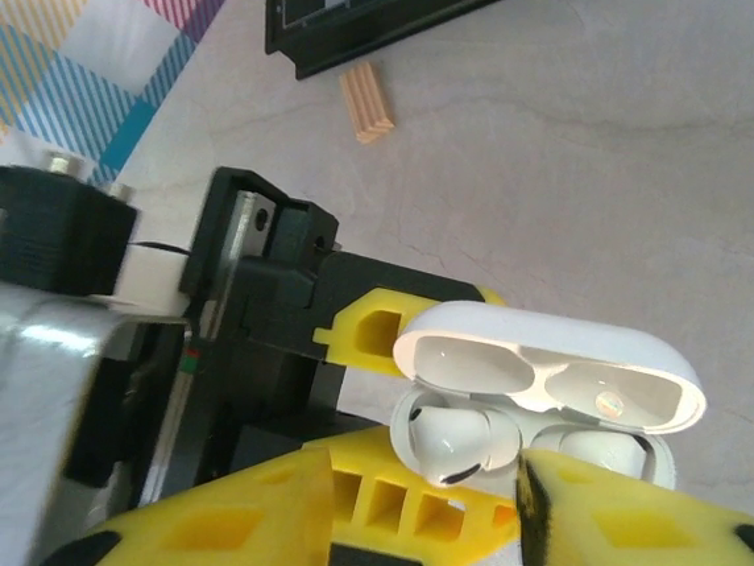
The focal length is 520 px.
[request] Seen from the wrist camera, should the robot steer its gripper right or left to approach the small wooden block at (367, 102)?
[reply] left
[request] If the seated white earbud at (455, 441) were perfectly sharp in this shot, would any blur on the small wooden block at (367, 102) come from it being behind the focus or in front of the focus?
[reply] behind the focus
